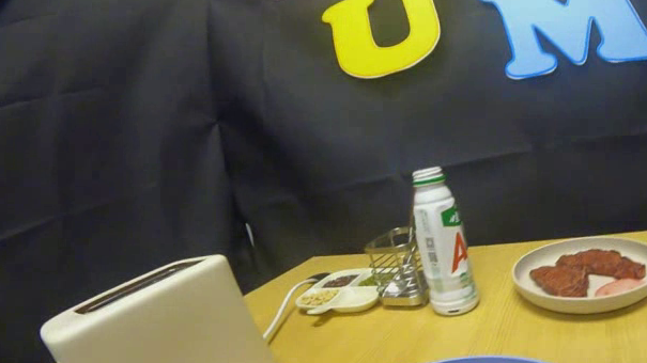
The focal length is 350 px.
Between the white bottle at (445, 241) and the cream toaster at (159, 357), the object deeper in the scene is the white bottle.
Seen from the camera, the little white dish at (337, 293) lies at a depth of 51.0 centimetres.
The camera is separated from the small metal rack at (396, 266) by 46.1 centimetres.
